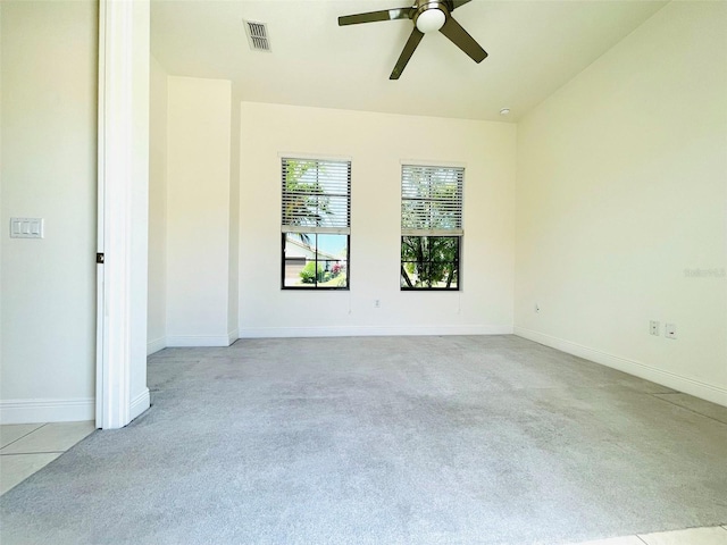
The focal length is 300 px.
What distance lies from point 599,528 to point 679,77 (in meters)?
3.26

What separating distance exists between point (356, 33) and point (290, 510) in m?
3.46

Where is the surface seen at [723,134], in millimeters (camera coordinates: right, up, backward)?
(2548, 978, -2131)

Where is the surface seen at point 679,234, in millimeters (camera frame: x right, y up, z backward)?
(2515, 303, -2391)

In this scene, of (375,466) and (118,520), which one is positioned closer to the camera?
(118,520)

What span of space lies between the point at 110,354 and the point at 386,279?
316cm

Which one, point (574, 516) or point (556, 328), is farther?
point (556, 328)

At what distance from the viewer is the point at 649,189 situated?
2625 millimetres

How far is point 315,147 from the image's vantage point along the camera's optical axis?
13.4 ft

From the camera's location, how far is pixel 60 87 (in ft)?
5.55

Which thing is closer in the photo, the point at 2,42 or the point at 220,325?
the point at 2,42

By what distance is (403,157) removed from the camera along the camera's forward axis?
14.1 feet

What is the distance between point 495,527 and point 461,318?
3556mm

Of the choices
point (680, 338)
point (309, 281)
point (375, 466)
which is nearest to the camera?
point (375, 466)

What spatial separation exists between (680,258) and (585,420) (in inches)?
64.9

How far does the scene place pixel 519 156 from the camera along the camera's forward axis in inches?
174

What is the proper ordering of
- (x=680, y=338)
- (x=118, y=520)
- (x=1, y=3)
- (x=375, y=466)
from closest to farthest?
(x=118, y=520) → (x=375, y=466) → (x=1, y=3) → (x=680, y=338)

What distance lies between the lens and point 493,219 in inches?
177

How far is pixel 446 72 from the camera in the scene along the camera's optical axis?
3.28 m

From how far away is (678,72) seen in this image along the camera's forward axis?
7.86ft

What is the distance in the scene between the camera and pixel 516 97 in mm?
3785

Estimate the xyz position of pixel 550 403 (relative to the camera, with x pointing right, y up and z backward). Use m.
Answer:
(1.28, -0.90, -2.06)

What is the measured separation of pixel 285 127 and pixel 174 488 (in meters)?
3.99
